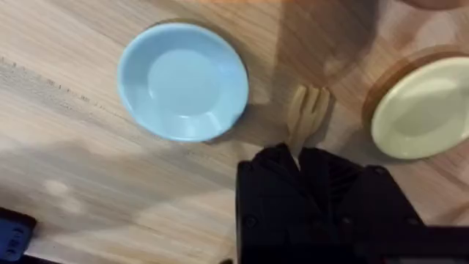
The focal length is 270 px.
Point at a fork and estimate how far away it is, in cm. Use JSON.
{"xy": [306, 113], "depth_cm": 18.7}
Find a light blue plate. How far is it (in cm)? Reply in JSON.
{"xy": [183, 81], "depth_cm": 16.9}
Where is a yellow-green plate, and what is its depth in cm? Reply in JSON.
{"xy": [421, 110], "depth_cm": 18.8}
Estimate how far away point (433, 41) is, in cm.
16.3
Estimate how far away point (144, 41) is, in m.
0.147
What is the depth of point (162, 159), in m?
0.212
